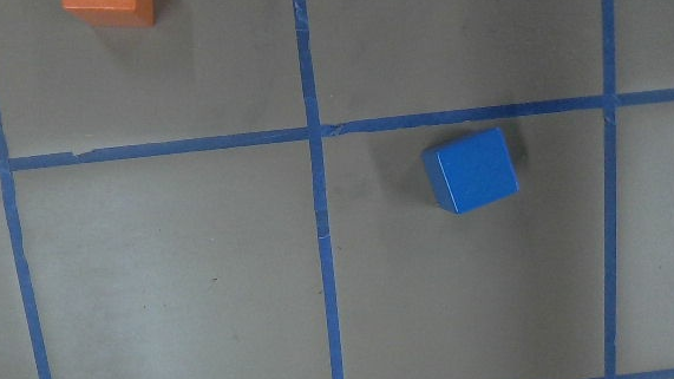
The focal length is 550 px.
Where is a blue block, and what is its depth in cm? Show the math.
Pixel: (470, 171)
Edge pixels: (432, 185), (510, 159)
Span in the image = sqrt((510 - 432)^2 + (185 - 159)^2) = 82 px
True span: about 5.9 cm
Depth = focal length * true span / span in the image = 550 * 5.9 / 82 = 39.6 cm
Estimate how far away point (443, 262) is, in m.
0.46
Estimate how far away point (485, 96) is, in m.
0.43
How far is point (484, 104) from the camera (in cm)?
43.5
